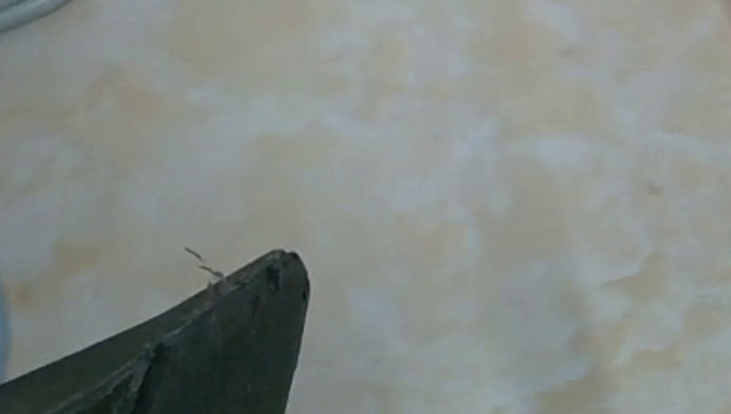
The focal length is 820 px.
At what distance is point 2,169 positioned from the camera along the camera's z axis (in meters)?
0.294

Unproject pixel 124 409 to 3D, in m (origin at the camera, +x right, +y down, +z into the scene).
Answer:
(-0.024, 0.021, 0.094)

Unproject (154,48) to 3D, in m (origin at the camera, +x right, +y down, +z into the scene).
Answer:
(-0.072, -0.056, 0.308)

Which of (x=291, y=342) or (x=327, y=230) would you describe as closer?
(x=291, y=342)

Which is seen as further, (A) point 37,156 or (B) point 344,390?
(A) point 37,156

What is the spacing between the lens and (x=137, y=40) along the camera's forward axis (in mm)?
309

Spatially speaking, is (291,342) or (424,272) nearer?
(291,342)

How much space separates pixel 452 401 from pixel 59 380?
18.6 centimetres

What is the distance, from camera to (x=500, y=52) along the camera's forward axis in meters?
0.310

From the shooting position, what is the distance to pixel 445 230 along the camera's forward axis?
28.7 cm

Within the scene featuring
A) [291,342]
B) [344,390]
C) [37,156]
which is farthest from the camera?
[37,156]

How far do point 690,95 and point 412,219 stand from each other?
0.121 metres

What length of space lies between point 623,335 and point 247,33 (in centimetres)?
17.3

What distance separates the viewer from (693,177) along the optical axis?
0.294m

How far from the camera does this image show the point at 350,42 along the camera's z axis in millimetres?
310

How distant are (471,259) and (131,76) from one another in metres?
0.133

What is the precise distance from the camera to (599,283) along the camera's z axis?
28.1 centimetres

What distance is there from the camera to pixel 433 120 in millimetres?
301

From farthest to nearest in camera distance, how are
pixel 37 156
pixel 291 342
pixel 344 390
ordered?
1. pixel 37 156
2. pixel 344 390
3. pixel 291 342

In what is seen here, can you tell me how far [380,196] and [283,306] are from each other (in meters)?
0.148

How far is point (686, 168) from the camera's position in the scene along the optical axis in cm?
29.5

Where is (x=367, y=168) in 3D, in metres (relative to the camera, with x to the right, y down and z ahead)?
(0.002, -0.014, 0.294)
